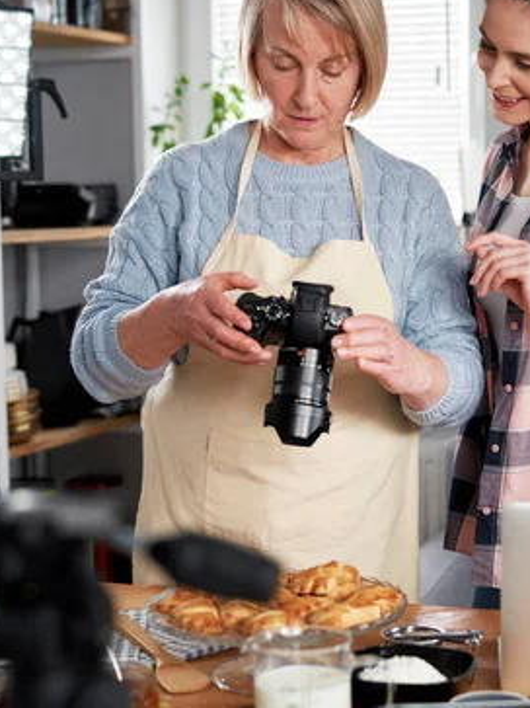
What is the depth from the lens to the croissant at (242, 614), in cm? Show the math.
Edge pixels: (218, 608), (264, 608)
Physical size across the view ≈ 4.6 cm
Size in pixels = 264 - 218 = 46 px
Focal length ≈ 1290 px
Depth = focal length × physical size / size in pixels = 1290 × 4.6 / 46 = 129.0 cm
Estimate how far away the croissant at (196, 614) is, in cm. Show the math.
Edge pixels: (169, 618), (221, 618)
Physical size across the view ≈ 5.2 cm
Size in pixels = 221 - 169 = 52 px
Depth = focal length × physical size / size in pixels = 1290 × 5.2 / 52 = 129.0 cm
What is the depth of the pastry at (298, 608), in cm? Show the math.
Edge pixels: (278, 596), (331, 603)
Physical size across the view ≈ 5.5 cm
Size in pixels = √((331 - 278)² + (603 - 596)²) = 53 px
Depth = focal length × physical size / size in pixels = 1290 × 5.5 / 53 = 133.9 cm
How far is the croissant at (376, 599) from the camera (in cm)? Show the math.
Edge pixels: (345, 602), (405, 598)
Physical size across the view ≈ 6.3 cm
Size in pixels = √((405 - 345)² + (602 - 598)²) = 60 px
Depth = focal length × physical size / size in pixels = 1290 × 6.3 / 60 = 135.4 cm
